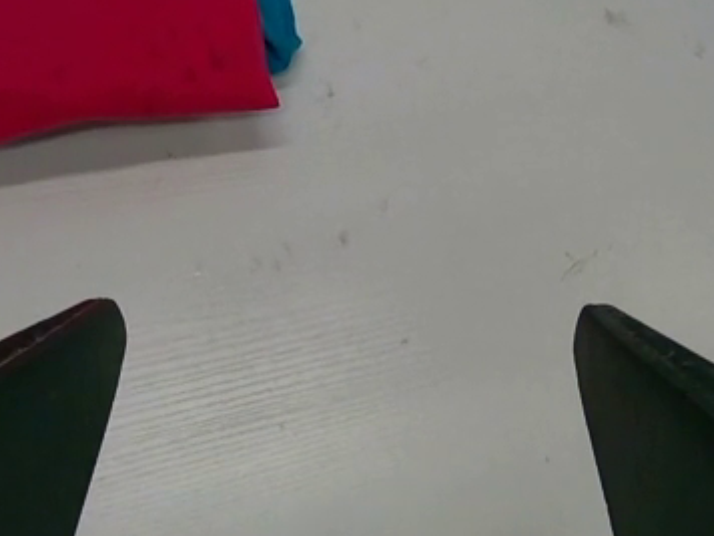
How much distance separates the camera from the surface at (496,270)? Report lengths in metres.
0.420 m
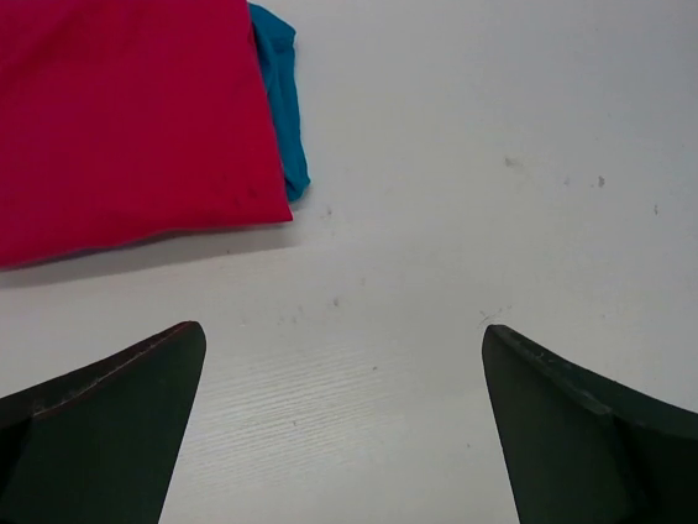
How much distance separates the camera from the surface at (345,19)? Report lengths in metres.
0.535 m
